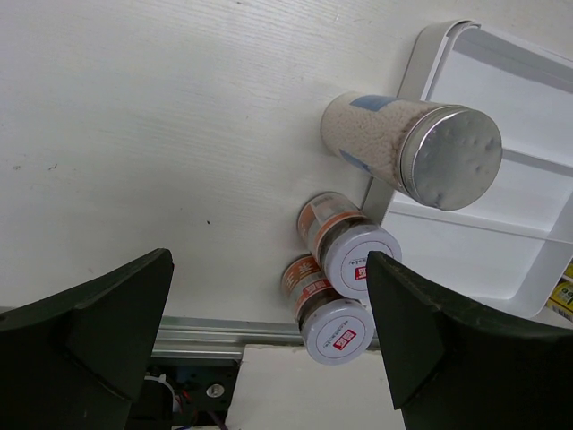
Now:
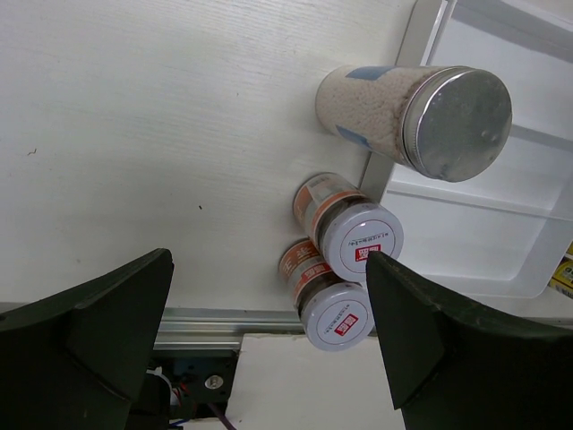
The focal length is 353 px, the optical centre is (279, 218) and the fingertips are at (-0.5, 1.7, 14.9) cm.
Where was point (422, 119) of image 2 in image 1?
[418, 153]
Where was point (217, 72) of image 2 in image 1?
[227, 95]
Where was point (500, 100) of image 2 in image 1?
[491, 137]
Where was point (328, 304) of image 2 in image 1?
[327, 319]
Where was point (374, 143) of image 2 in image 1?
[375, 170]
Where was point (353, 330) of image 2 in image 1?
[351, 344]
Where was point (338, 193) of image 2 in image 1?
[341, 214]
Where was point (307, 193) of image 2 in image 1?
[311, 211]
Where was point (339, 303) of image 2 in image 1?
[339, 318]
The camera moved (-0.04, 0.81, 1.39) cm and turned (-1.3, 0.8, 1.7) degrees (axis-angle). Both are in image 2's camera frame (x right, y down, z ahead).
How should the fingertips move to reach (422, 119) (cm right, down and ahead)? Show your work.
Match in image 1: (418, 153)
Lens distortion: small
Corrected for the turn = (418, 153) rotated by (1.3, -0.8, -1.7) degrees = (411, 141)
Parallax in y = 141 - 119 = 22 px
Pixels from centre = 141 - 218 = -77 px
Depth = (focal length * move down - pixels from centre * move ahead) / parallax = (353 * 0.81 - (-77) * 1.39) / 22 = (285.93 - (-107.03)) / 22 = 392.96 / 22 = 17.9 cm
Right of the camera = (x - centre x) * depth / focal length = (422 - 279) * 17.9 / 353 = 7.3 cm
Down from the camera = (y - centre y) * depth / focal length = (119 - 218) * 17.9 / 353 = -5.0 cm
From the fingertips = (right, down, depth) - fingertips = (7.3, -5.0, 17.9) - (-0.5, 1.7, 14.9) = (7.8, -6.7, 3.0) cm
If I closed now, would that point be between the fingertips? no
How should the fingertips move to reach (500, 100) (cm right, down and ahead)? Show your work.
Match in image 1: (491, 137)
Lens distortion: small
Corrected for the turn = (491, 137) rotated by (1.3, -0.8, -1.7) degrees = (483, 123)
Parallax in y = 123 - 100 = 23 px
Pixels from centre = 123 - 218 = -95 px
Depth = (focal length * move down - pixels from centre * move ahead) / parallax = (353 * 0.81 - (-95) * 1.39) / 23 = (285.93 - (-132.05)) / 23 = 417.98 / 23 = 18.2 cm
Right of the camera ~ 11.6 cm
Down from the camera ~ -6.2 cm
From the fingertips = (right, down, depth) - fingertips = (11.6, -6.2, 18.2) - (-0.5, 1.7, 14.9) = (12.1, -7.9, 3.3) cm
If I closed now, would that point be between the fingertips? no
